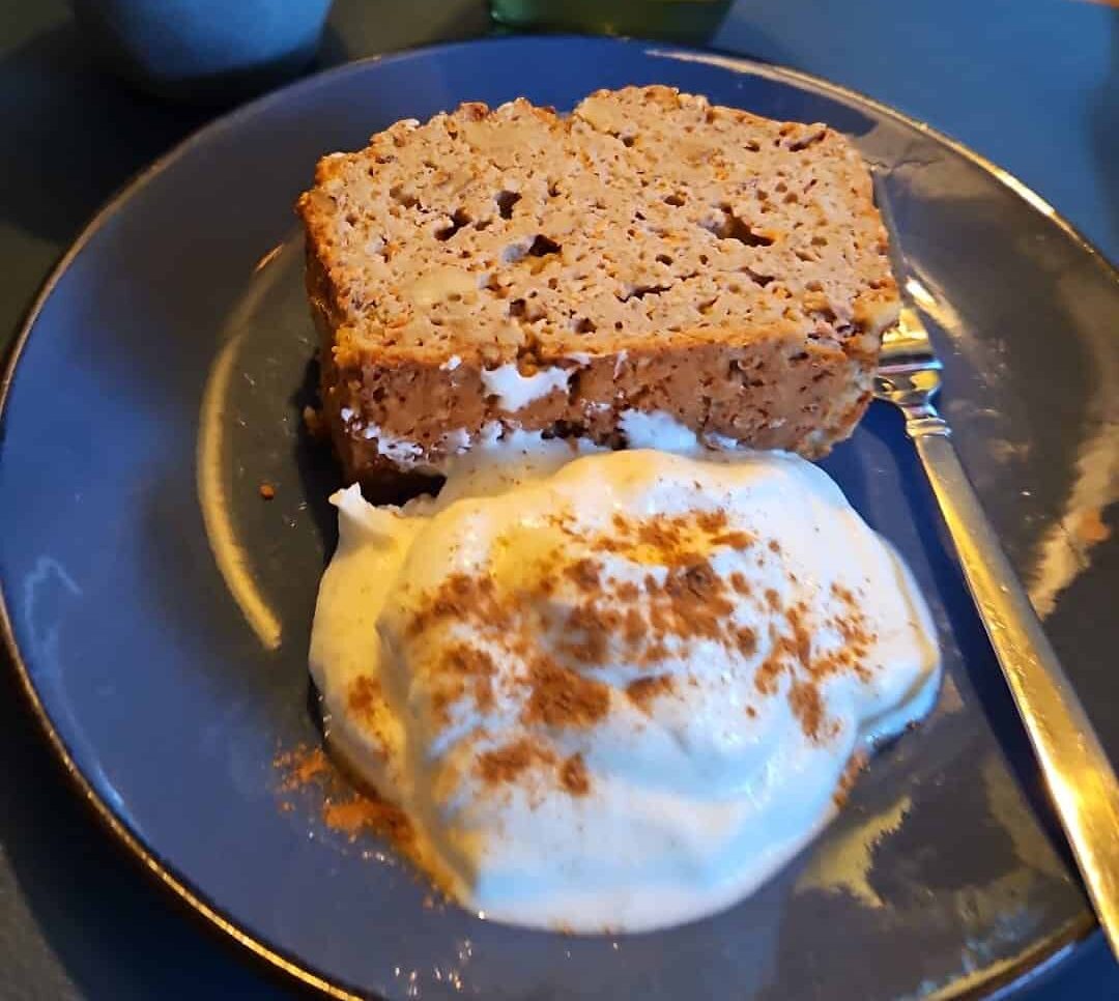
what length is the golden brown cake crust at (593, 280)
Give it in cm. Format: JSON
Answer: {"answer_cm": 10.2}
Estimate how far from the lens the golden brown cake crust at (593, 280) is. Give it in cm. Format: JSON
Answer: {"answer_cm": 30.0}
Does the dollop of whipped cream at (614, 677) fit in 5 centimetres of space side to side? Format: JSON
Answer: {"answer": false}
